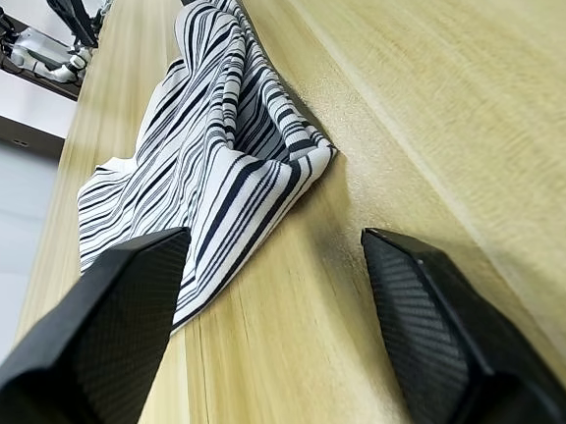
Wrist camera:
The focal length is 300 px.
(1) How do pixel (430, 96) and pixel (543, 90) compare, which is closer to the camera?
[A] pixel (430, 96) [B] pixel (543, 90)
Solution: [B] pixel (543, 90)
(2) Depth of pixel (262, 168) from the viewer?
[A] 6.5 cm [B] 12.5 cm [C] 3.4 cm
Solution: [B] 12.5 cm
(3) What's the distance to pixel (248, 305) from the camera position?
[A] 14.0 cm [B] 65.5 cm [C] 39.2 cm [D] 23.5 cm
Solution: [A] 14.0 cm
(4) please estimate depth for pixel (126, 284)
[A] 6.4 cm [B] 4.2 cm
Solution: [A] 6.4 cm
(5) From this vantage point, how far off is pixel (501, 207)?
[A] 3.7 cm [B] 1.8 cm [C] 7.9 cm
Solution: [C] 7.9 cm
(6) What depth would a depth sensor at the camera report for pixel (163, 88)?
[A] 27.1 cm [B] 12.9 cm [C] 57.1 cm
Solution: [A] 27.1 cm
(7) Work out how far pixel (430, 96) is from pixel (262, 168).
[A] 3.1 cm [B] 14.1 cm [C] 6.7 cm
Solution: [C] 6.7 cm
